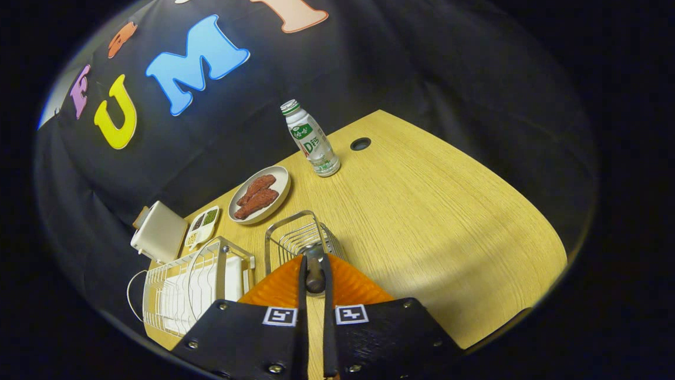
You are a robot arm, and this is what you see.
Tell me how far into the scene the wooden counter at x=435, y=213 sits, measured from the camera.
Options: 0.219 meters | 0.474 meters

0.219 meters

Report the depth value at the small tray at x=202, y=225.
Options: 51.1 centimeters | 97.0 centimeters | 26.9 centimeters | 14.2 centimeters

51.1 centimeters

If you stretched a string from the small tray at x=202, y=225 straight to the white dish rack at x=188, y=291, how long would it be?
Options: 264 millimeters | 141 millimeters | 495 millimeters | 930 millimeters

264 millimeters

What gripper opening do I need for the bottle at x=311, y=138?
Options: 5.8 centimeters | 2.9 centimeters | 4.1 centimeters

5.8 centimeters

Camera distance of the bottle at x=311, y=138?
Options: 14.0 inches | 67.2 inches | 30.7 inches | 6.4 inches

14.0 inches

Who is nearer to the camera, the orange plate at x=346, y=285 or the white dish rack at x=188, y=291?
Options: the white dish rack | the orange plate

the orange plate

